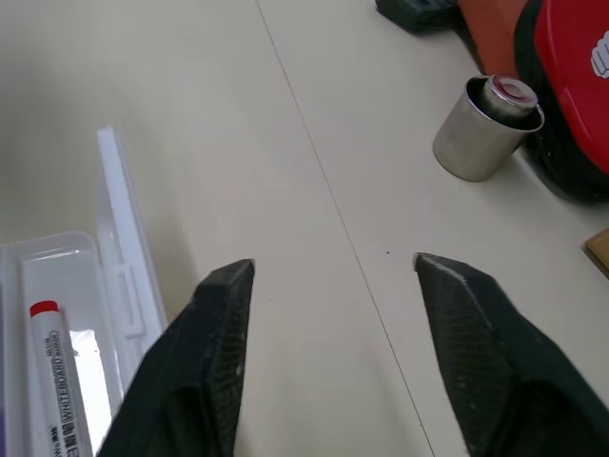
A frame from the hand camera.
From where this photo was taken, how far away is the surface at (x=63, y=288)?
Depth: 23.2 cm.
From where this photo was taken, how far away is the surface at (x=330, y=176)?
Depth: 34.5 cm.
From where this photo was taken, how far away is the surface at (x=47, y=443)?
Depth: 18.8 cm.
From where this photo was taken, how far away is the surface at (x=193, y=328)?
Depth: 6.8 cm.
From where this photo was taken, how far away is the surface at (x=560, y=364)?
Depth: 6.1 cm.
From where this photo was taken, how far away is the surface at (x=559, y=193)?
Depth: 41.0 cm.
